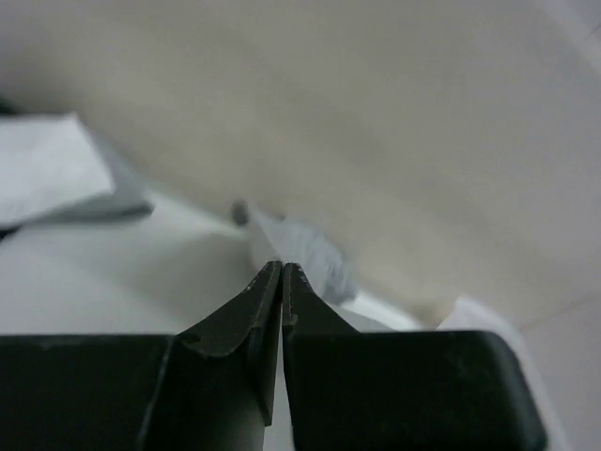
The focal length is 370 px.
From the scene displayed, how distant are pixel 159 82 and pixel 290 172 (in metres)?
0.23

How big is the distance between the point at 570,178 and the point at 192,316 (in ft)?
2.06

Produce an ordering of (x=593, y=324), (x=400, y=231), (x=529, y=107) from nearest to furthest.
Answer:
(x=529, y=107) → (x=400, y=231) → (x=593, y=324)

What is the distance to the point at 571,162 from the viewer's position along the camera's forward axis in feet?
1.81

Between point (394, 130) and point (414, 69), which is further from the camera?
point (394, 130)

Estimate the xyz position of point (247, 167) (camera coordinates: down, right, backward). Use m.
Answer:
(-0.100, -0.073, -0.584)

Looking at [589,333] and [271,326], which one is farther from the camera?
[589,333]

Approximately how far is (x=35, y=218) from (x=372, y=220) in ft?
1.65

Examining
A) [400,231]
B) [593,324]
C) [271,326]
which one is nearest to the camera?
[271,326]

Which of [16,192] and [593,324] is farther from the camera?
[593,324]

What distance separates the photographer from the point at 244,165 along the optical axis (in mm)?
581

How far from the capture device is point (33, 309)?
1.424ft

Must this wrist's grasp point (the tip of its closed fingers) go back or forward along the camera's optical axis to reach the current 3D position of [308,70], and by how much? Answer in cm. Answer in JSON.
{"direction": "forward", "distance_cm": 32.8}

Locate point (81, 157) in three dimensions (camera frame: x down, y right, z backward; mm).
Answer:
(-107, -309, -527)

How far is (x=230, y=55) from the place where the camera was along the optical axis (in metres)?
0.47

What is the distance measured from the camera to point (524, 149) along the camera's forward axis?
0.54m

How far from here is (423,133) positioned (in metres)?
0.53

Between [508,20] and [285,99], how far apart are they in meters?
0.28

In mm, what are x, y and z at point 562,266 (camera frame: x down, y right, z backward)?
(70, 533, -716)

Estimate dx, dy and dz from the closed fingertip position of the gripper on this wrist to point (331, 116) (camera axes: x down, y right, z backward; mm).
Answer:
(-179, 58, -369)

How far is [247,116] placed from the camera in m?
0.52

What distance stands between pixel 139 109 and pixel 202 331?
52.4 centimetres

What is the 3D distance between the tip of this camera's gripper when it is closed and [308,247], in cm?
53.1

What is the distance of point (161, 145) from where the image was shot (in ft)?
1.84

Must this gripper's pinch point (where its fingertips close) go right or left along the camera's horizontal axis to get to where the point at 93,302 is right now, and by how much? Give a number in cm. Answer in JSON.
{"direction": "left", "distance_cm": 26.0}

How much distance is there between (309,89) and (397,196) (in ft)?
0.77

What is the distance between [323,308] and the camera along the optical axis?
0.09 m
